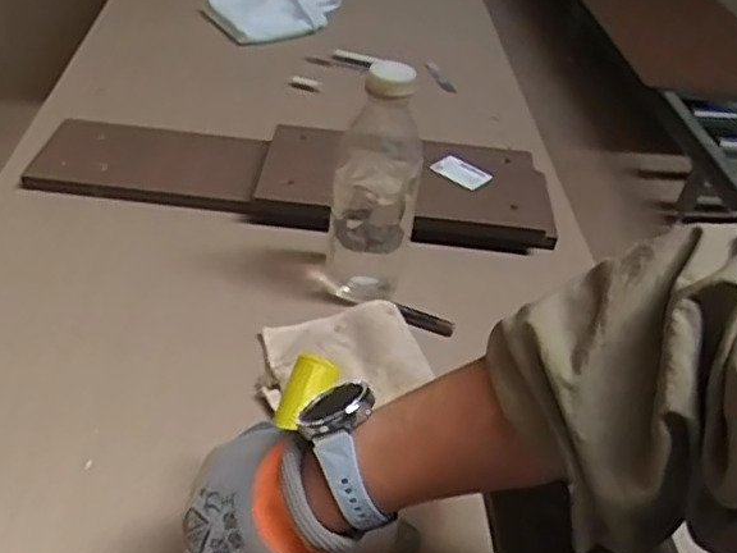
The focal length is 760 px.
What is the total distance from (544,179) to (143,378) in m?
0.513

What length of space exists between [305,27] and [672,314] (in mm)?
1016

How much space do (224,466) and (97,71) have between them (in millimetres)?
789

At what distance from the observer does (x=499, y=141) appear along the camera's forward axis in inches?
40.00

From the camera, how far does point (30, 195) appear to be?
2.693ft

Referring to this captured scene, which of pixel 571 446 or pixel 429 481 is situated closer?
pixel 571 446

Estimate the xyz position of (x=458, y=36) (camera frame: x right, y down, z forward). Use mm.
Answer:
(161, -429, 1358)

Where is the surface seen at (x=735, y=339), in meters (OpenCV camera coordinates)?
(0.134, 0.023, 0.280)

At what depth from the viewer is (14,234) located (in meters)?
0.767

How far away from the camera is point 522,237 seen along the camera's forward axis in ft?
2.631

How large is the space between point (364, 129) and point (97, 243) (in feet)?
1.015

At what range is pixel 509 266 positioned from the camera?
806 millimetres

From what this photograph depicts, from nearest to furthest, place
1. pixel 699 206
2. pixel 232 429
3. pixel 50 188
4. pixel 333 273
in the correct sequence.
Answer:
pixel 232 429, pixel 333 273, pixel 50 188, pixel 699 206

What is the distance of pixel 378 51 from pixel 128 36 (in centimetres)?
46.5

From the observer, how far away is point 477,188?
2.777 ft

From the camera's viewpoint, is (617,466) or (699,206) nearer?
(617,466)

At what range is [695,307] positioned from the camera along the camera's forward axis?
0.285 metres

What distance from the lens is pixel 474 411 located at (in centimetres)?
35.0

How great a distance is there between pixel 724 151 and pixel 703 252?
2433mm

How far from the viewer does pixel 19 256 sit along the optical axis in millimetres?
735

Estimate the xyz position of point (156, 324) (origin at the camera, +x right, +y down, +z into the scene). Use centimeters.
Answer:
(-19.4, 4.4, 69.1)

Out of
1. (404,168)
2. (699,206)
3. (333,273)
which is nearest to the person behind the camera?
(404,168)

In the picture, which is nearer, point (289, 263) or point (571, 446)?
point (571, 446)
